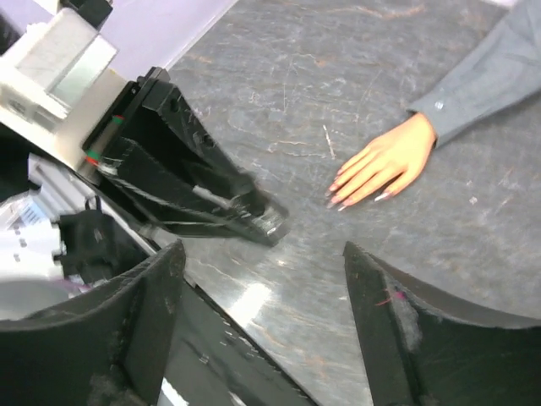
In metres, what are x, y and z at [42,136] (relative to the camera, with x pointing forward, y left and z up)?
(0.155, 0.107, 0.032)

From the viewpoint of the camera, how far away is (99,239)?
1.385ft

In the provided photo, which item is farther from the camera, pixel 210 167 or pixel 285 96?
pixel 285 96

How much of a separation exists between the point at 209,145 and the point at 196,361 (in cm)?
36.8

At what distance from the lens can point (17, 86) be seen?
12.6 cm

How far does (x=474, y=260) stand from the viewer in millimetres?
442

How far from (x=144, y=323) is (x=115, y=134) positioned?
0.373 feet

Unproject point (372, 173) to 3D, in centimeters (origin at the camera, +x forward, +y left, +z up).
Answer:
(48.8, -15.3, 4.4)

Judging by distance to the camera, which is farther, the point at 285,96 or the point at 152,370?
the point at 285,96

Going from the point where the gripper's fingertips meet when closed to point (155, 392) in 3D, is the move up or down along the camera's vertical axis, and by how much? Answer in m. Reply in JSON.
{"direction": "down", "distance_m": 0.042}

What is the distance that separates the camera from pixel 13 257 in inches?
14.54

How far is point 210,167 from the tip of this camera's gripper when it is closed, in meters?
0.089

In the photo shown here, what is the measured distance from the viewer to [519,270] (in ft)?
1.402

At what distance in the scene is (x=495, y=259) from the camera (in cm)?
43.7

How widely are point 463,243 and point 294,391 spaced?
303 millimetres

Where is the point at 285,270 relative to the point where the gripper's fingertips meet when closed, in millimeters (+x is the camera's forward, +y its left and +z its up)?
(338, -26, -77)

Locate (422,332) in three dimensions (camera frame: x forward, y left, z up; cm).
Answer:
(7.4, -3.5, -2.9)

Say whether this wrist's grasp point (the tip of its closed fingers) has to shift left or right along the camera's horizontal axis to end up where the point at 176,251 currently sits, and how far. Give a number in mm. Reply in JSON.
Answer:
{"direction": "left", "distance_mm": 36}

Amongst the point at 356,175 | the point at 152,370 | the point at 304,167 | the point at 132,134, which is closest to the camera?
the point at 152,370

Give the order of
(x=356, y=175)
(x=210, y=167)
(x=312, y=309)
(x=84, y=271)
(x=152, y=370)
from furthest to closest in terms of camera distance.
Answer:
1. (x=356, y=175)
2. (x=312, y=309)
3. (x=84, y=271)
4. (x=210, y=167)
5. (x=152, y=370)

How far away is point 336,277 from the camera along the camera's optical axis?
0.469 meters

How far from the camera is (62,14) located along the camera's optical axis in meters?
0.125

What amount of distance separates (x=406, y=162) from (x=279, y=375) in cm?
34.5

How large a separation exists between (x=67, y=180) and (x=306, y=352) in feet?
1.716

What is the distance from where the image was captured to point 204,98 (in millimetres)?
634

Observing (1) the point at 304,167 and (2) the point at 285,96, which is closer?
(1) the point at 304,167

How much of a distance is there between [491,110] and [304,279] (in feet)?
1.202
